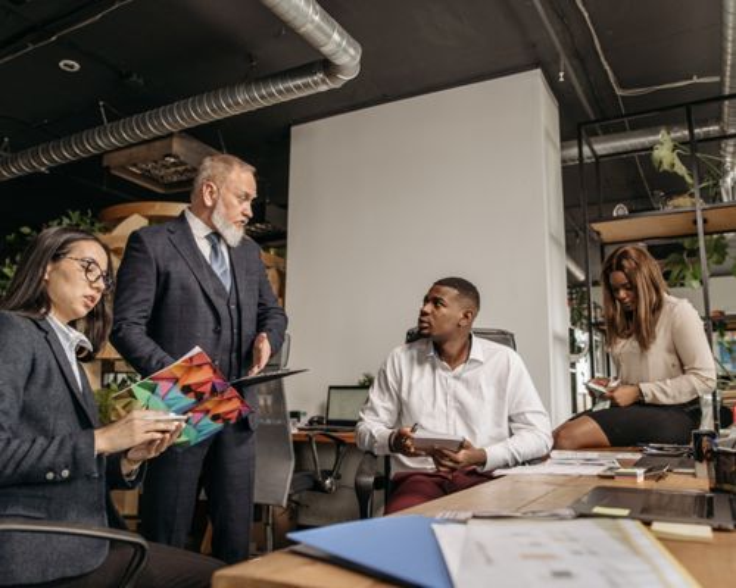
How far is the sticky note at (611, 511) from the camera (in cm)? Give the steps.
Opposite edges: (591, 510), (630, 513)
Actual size ≈ 5.3 cm
Size in the image = √((630 − 591)² + (513 − 510)²) = 39 px
Focal length ≈ 620 px
Depth = focal length × actual size ÷ size in the image = 620 × 5.3 ÷ 39 = 84.3 cm
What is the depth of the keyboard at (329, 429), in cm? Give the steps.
Opposite edges: (298, 427), (354, 429)
Actual size ≈ 37.0 cm
Size in the image = √((354 − 298)² + (429 − 427)²) = 56 px
Depth = focal length × actual size ÷ size in the image = 620 × 37.0 ÷ 56 = 409.6 cm
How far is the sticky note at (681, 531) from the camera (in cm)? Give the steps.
Opposite edges: (650, 529), (713, 534)
Actual size ≈ 7.6 cm
Size in the image = √((713 − 650)² + (534 − 529)²) = 63 px
Depth = focal length × actual size ÷ size in the image = 620 × 7.6 ÷ 63 = 74.8 cm
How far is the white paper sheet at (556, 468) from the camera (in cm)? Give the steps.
Opposite edges: (498, 469), (606, 470)
Actual size ≈ 25.5 cm
Size in the image = √((606 − 498)² + (470 − 469)²) = 108 px
Depth = focal length × actual size ÷ size in the image = 620 × 25.5 ÷ 108 = 146.4 cm
